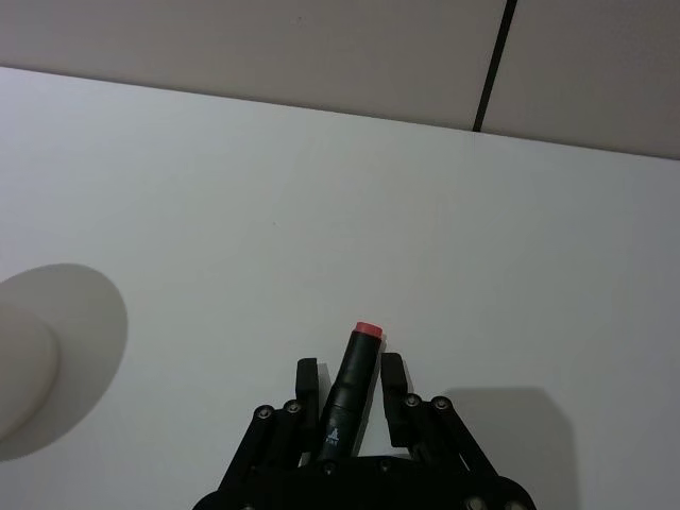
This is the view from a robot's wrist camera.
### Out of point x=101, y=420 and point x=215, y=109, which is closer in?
It looks like point x=101, y=420 is nearer.

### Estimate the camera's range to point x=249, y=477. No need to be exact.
The depth is 123 millimetres.

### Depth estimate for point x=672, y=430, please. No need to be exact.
166 millimetres.

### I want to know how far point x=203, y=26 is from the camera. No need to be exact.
The camera is 246 millimetres from point x=203, y=26.

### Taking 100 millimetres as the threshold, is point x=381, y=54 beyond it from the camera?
Yes

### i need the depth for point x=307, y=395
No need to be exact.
Approximately 156 millimetres.

